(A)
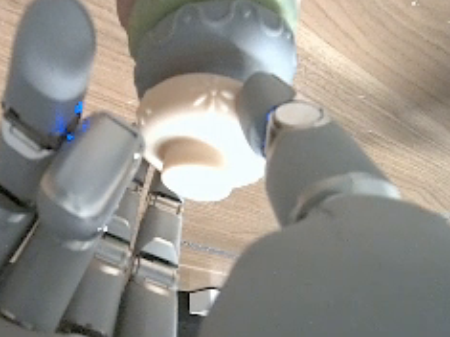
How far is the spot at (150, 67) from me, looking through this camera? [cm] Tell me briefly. About 14.4 cm.
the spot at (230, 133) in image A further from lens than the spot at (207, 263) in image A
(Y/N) N
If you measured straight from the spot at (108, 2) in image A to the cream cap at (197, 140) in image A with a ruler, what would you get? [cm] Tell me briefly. Roughly 14.4 cm.
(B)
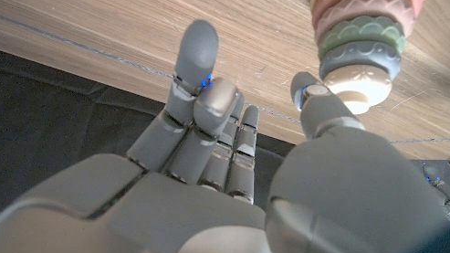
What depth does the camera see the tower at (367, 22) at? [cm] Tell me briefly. Close to 16.1 cm.
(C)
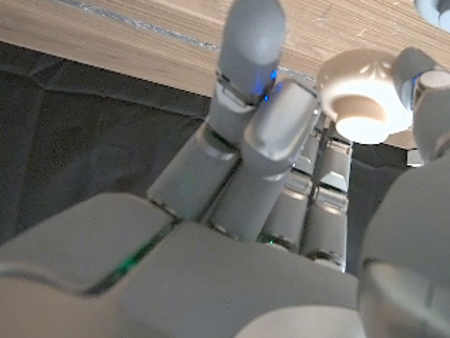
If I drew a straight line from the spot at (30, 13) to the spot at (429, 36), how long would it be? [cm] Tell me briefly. ~55.9 cm
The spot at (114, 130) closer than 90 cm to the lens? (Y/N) Y
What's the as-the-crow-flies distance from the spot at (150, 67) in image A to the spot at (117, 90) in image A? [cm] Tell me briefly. 17.3 cm
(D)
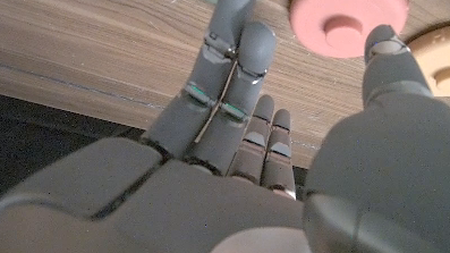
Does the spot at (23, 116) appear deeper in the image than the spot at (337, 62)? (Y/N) Y
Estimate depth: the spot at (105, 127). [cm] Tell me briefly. Maybe 74.1 cm.
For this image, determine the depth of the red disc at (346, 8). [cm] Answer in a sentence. Its depth is about 15.8 cm.
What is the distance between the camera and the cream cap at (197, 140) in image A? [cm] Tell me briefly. Roughly 13.3 cm.
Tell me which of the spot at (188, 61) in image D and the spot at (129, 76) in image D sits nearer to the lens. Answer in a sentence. The spot at (188, 61) in image D is closer.
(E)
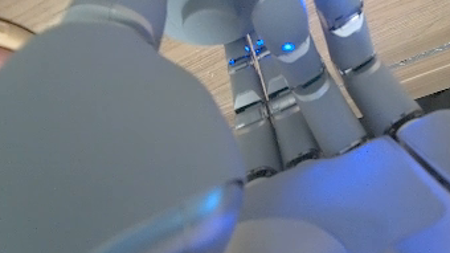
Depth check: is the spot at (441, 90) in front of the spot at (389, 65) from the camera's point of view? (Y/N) N
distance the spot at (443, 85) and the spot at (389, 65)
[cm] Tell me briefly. 23.8 cm
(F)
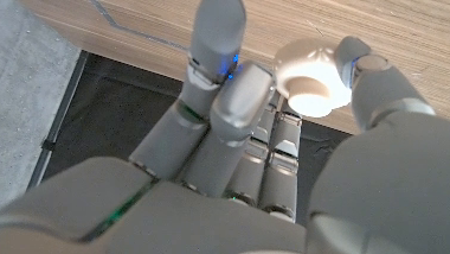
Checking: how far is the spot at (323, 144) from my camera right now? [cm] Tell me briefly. Approximately 76.0 cm.
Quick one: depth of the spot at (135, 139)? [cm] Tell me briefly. Around 78.9 cm.
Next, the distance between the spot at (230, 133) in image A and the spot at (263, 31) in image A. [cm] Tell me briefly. Roughly 3.1 cm in a straight line.
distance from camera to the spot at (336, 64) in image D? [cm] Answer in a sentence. The depth is 24.7 cm.
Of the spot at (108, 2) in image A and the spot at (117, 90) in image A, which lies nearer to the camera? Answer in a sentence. The spot at (108, 2) in image A is in front.
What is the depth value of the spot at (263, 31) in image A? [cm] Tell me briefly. Close to 14.2 cm.
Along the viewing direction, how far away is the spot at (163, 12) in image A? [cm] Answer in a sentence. The spot at (163, 12) in image A sits about 15.3 cm away.
